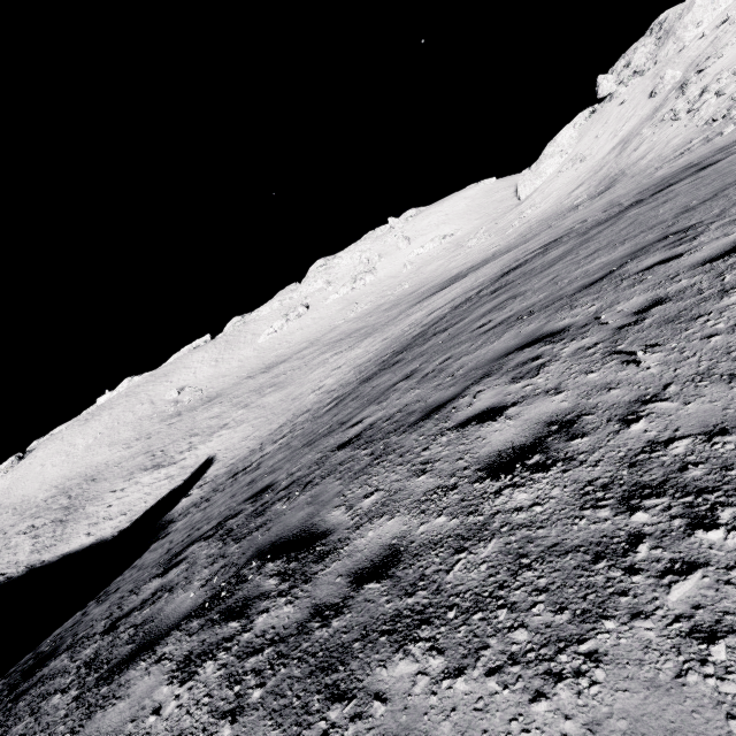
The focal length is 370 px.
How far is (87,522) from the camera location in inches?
1230

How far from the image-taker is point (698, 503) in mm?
1783

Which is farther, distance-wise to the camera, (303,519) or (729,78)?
(729,78)

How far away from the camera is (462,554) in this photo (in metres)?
2.31

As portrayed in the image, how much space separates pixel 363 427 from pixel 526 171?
72.3 metres

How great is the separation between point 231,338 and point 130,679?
8184 cm

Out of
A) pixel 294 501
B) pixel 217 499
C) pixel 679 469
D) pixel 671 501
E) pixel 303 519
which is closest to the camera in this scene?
pixel 671 501

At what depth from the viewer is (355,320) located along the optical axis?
58.0 metres

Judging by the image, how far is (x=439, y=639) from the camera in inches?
72.0

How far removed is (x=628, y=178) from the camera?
34781 mm

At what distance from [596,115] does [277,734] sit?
7725 centimetres

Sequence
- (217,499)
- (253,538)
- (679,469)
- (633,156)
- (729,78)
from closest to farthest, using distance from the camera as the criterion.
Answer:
(679,469), (253,538), (217,499), (729,78), (633,156)

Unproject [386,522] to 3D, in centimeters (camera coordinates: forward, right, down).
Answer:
(312, 16, 131)

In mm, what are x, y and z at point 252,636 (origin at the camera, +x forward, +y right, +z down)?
(2668, -838, 1947)

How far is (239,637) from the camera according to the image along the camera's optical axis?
2.74m

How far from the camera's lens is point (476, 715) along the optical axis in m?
1.43

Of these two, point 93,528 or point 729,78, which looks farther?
point 729,78

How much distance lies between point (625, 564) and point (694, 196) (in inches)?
488

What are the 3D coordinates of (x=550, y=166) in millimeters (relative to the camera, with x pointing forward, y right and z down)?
(58906, 29177, -32306)

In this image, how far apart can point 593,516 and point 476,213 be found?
74841mm

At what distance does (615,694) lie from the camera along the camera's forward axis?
4.16ft

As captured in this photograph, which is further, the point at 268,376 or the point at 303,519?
the point at 268,376

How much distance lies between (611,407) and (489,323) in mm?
6441
